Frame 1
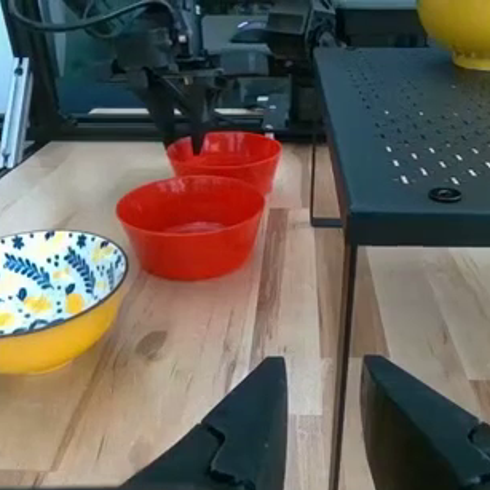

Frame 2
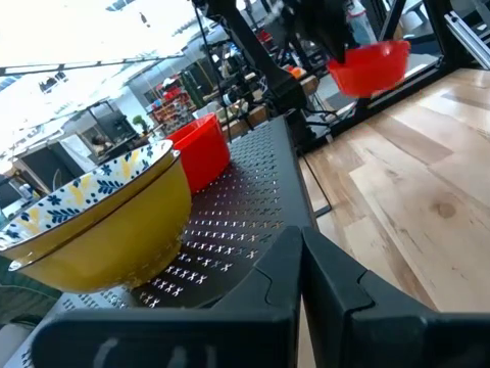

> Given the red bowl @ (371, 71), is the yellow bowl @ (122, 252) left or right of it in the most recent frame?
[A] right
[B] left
B
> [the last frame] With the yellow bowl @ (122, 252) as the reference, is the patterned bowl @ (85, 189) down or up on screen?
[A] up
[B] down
A
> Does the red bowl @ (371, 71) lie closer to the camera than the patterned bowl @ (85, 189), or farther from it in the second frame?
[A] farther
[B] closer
A
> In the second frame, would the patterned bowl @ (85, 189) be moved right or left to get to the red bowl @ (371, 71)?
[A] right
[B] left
A
